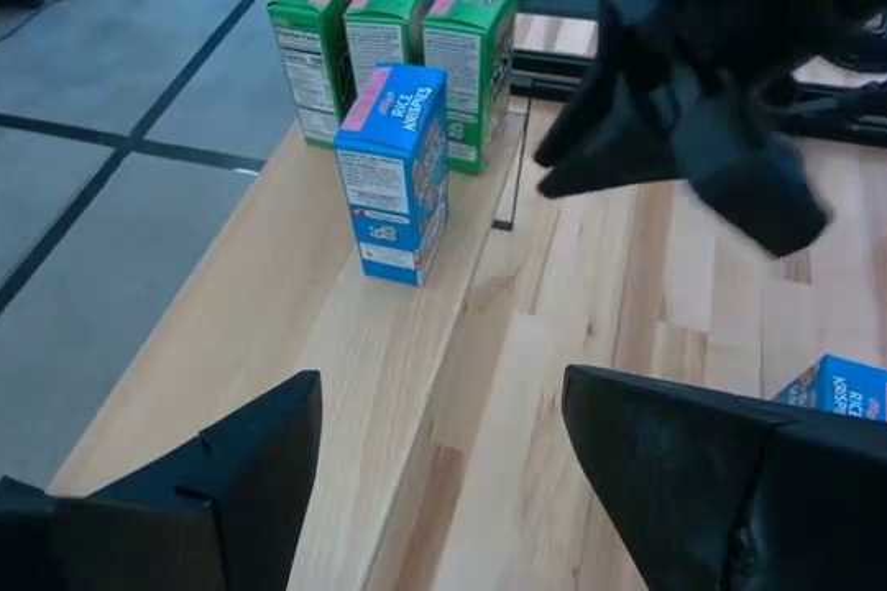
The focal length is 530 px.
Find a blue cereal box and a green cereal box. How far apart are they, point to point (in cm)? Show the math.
Blue cereal box: pixel (391, 140), depth ≈ 27.3 cm
Green cereal box: pixel (468, 25), depth ≈ 32.1 cm
Offset in the image plane ≈ 9.7 cm
Depth offset = 32.1 - 27.3 = 4.8 cm
Straight-line distance = √(offset in the image plane² + depth offset²) = √(9.7² + 4.8²) = 10.8 cm
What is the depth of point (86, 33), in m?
2.521
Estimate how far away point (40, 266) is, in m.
1.729
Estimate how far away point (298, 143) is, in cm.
45.7
